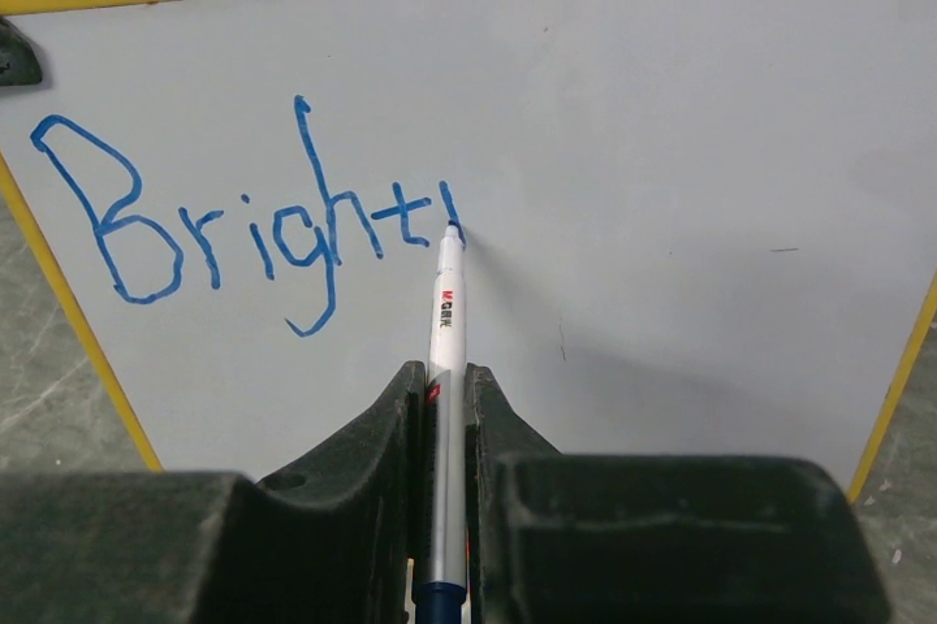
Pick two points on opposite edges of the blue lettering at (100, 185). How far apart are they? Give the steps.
Actual span ≈ 6.9 cm
Opposite edges: (61, 115), (163, 297)
Span in pixels = √((163 − 61)² + (297 − 115)²) = 209 px
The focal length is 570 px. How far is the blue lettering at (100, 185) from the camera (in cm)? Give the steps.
Depth = focal length × actual span ÷ span in pixels = 570 × 6.9 ÷ 209 = 18.8 cm
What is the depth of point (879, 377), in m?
0.250
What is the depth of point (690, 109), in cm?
18.8
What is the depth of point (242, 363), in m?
0.232
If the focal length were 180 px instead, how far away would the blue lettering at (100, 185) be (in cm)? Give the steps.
Depth = focal length × actual span ÷ span in pixels = 180 × 6.9 ÷ 209 = 5.9 cm
